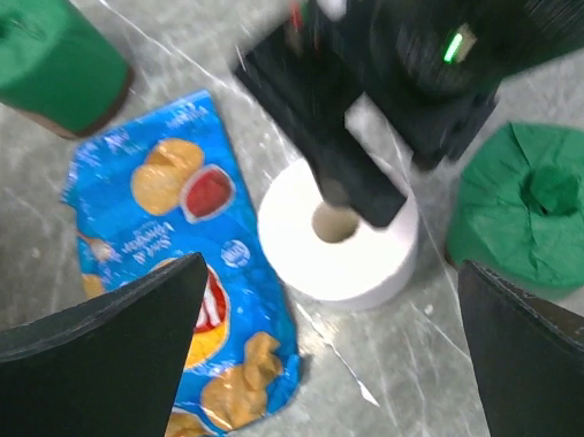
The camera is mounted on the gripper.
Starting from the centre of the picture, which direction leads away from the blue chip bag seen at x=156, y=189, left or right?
right
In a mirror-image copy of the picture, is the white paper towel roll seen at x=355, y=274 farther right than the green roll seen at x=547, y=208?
yes
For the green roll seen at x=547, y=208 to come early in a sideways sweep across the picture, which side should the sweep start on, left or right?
right
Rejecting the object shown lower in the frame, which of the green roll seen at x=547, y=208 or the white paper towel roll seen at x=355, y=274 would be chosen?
the green roll
